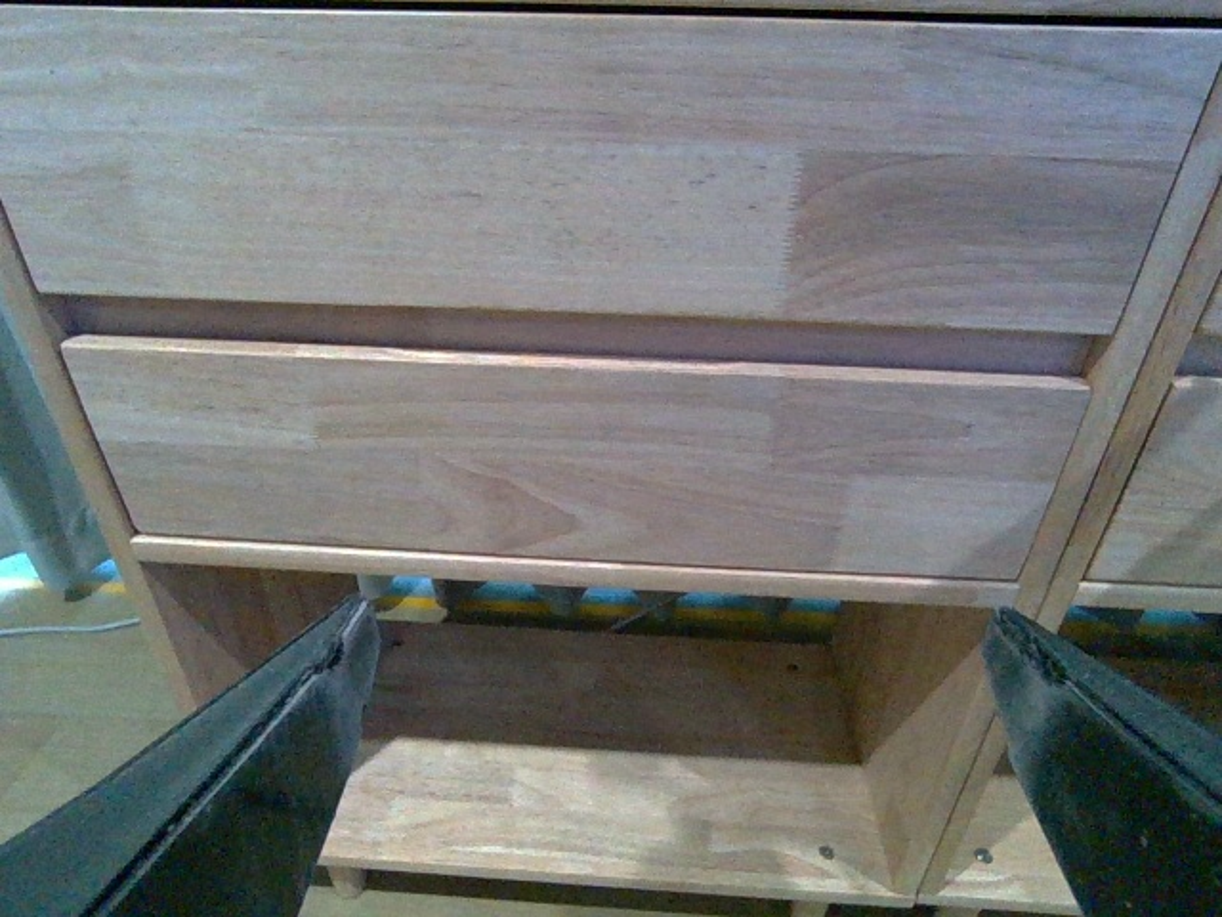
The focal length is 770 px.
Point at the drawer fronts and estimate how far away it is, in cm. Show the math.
Position in the image: (575, 461)
Edge pixels: (98, 439), (1055, 480)
Size in the image = √((1055 - 98)² + (480 - 439)²) = 958 px
True size ≈ 54.1 cm
Distance = focal length × true size / size in the image = 770 × 54.1 / 958 = 43.5 cm
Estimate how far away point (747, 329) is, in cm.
38.3
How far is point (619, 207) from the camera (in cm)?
34.6
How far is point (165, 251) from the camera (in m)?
0.374
